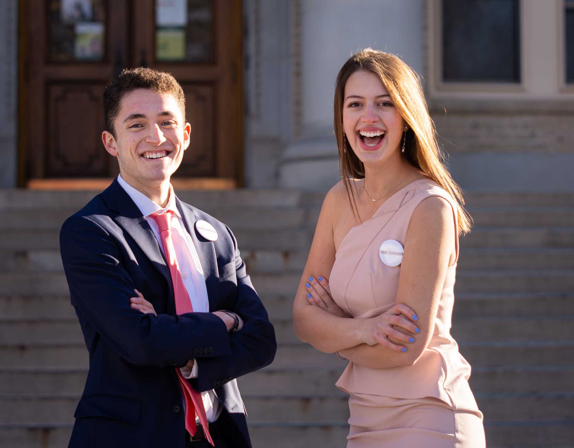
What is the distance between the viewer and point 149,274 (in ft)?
7.31

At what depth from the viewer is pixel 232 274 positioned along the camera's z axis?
2.45 m

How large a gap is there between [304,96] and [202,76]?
170cm

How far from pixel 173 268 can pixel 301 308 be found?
0.53 meters

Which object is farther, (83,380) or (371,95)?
(83,380)

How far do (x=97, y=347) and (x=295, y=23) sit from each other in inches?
274

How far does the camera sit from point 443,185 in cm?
241

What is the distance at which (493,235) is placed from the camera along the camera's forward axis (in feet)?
20.5

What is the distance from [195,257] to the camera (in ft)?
7.69

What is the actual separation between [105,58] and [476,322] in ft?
19.2

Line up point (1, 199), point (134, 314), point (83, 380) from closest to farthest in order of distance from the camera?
1. point (134, 314)
2. point (83, 380)
3. point (1, 199)

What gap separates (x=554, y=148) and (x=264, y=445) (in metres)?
5.84

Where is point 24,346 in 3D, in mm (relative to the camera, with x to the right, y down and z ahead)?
(-1793, 834, 4910)

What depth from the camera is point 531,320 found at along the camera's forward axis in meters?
5.31

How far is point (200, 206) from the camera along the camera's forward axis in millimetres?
6451

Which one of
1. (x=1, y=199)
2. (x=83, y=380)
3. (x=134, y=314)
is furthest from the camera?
(x=1, y=199)

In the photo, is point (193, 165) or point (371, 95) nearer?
point (371, 95)

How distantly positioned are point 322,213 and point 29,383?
9.83ft

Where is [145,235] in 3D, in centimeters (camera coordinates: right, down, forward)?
(-44, 4, 226)

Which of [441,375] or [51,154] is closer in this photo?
[441,375]

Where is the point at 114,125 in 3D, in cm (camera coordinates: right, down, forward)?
(-56, -32, 233)

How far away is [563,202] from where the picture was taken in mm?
6891

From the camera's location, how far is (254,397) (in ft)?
15.5
